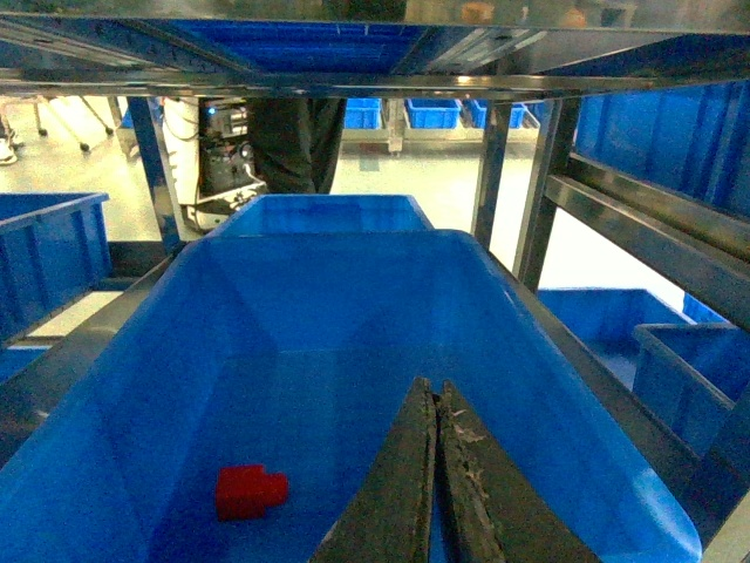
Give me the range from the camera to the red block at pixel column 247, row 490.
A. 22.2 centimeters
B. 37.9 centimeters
B
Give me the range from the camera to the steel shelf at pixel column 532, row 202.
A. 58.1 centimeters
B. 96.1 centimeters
B
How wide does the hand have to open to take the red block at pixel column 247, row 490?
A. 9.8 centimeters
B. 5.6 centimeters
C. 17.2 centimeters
B
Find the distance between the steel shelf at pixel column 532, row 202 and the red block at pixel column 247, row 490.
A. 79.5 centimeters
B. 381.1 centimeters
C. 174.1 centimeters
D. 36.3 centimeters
A
